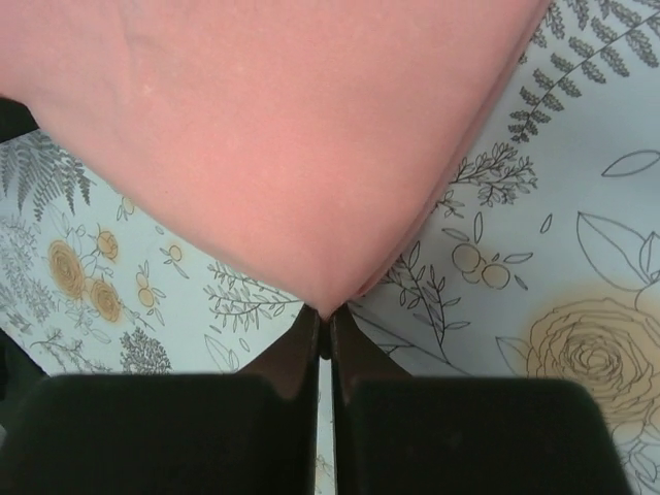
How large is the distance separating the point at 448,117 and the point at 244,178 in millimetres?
71

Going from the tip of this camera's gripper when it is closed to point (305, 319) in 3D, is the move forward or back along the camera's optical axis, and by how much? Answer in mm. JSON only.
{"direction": "back", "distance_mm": 33}

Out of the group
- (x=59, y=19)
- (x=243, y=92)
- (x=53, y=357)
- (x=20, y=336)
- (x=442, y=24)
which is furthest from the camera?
(x=20, y=336)

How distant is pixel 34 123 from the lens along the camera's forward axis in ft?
0.695

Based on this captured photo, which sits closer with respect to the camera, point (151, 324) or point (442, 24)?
point (442, 24)

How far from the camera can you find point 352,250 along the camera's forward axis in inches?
5.19

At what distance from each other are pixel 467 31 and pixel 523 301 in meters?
0.079

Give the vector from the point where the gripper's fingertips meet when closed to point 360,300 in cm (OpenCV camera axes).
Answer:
(1.3, -0.1, 0.5)

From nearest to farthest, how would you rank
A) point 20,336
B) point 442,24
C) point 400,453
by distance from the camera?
point 400,453 < point 442,24 < point 20,336

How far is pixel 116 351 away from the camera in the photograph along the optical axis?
256 mm

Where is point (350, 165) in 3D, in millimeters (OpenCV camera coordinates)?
(6, -27, 128)

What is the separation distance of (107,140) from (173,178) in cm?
4.4

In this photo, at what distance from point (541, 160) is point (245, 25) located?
0.336ft

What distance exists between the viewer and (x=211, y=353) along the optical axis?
0.208 meters

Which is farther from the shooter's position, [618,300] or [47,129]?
[47,129]

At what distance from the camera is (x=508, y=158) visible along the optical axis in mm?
116

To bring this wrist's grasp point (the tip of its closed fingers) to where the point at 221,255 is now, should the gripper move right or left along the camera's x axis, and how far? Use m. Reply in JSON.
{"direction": "left", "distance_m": 0.041}

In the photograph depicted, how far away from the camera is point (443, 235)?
13.2cm

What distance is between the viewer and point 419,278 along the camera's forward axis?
5.51 inches

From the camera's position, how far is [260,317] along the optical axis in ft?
0.601

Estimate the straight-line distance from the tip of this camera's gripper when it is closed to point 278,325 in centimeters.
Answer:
3.9

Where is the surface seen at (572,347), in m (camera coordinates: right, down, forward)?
(0.073, 0.029, 0.121)

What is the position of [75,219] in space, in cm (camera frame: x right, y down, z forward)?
(-15.2, -2.0, 24.0)

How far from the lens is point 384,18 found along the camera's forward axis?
11.3 cm

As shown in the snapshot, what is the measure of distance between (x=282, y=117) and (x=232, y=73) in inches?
0.98

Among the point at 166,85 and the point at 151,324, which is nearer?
the point at 166,85

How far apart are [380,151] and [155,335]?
0.175 metres
